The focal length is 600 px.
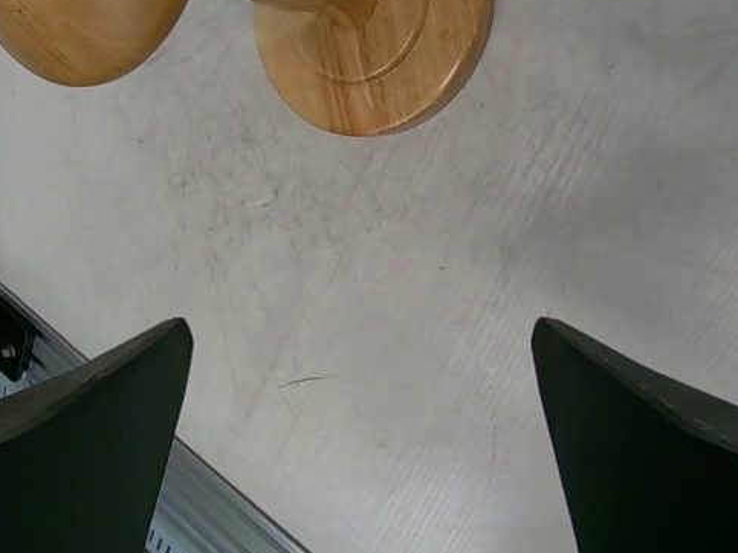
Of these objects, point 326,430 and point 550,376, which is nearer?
point 550,376

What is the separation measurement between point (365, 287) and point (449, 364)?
76 millimetres

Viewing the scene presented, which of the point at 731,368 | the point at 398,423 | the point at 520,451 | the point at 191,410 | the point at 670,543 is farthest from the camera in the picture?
the point at 191,410

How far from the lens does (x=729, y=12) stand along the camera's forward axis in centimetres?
28.6

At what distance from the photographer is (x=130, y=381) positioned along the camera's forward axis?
113 millimetres

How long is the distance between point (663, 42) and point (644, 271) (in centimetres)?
11.9

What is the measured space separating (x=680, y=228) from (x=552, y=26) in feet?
0.42

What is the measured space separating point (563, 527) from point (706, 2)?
0.31 metres

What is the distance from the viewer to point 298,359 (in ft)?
1.46

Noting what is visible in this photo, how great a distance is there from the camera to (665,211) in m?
0.32

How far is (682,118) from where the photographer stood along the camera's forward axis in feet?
0.99

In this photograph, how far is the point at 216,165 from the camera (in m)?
0.45

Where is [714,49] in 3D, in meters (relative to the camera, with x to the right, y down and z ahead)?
(0.171, -0.112, 0.291)

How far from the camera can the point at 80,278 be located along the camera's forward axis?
54.5 centimetres

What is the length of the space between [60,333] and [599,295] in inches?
19.36

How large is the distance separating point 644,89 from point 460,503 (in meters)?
0.28

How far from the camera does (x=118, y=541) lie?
10.9 cm

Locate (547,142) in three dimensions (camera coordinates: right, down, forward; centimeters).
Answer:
(10.1, -7.6, 33.5)

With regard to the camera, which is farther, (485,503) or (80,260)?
(80,260)

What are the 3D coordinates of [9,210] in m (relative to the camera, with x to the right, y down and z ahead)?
(-0.352, -0.065, 0.576)

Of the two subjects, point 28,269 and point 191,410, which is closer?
point 191,410

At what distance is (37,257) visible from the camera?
56.9 cm

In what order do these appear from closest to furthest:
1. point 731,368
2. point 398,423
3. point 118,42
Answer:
point 118,42
point 731,368
point 398,423
